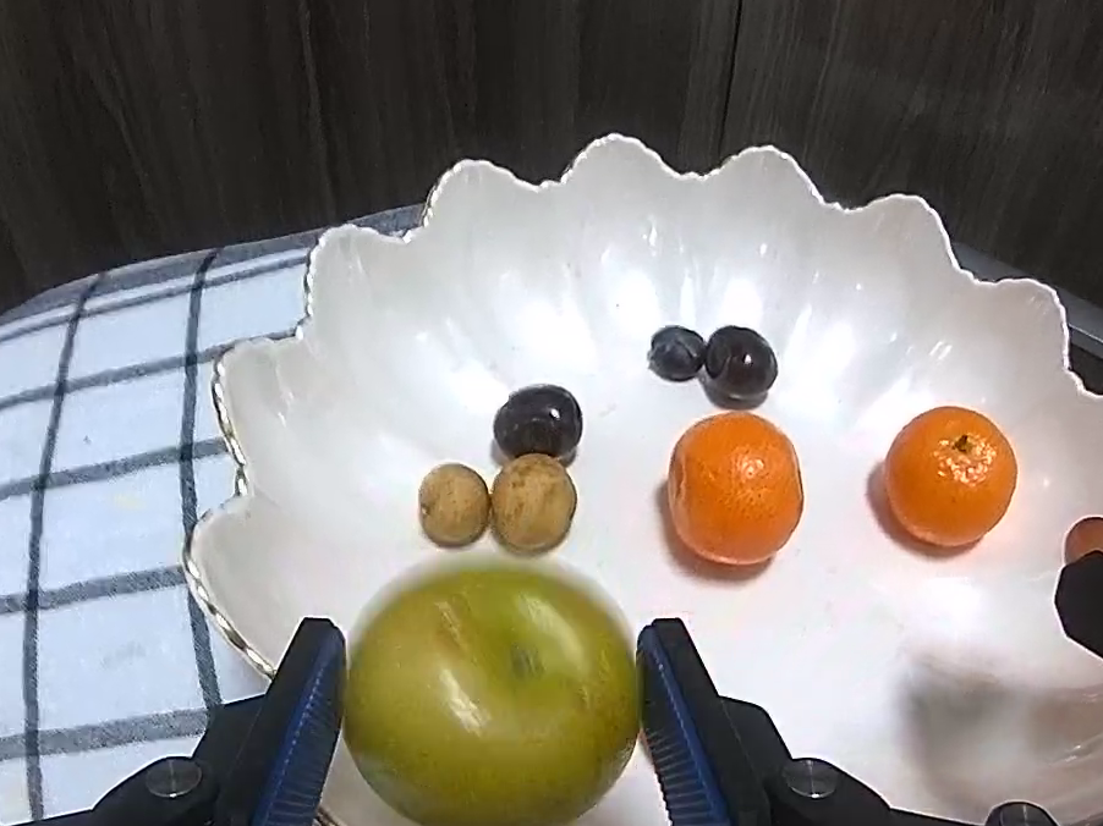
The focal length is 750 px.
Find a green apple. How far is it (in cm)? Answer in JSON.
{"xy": [492, 700], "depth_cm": 9.3}
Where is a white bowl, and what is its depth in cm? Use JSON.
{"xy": [744, 297], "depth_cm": 28.0}
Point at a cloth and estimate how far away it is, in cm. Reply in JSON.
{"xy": [9, 469], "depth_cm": 25.5}
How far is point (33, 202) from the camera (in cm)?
44.0
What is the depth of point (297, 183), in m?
0.686
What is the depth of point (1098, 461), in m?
0.185
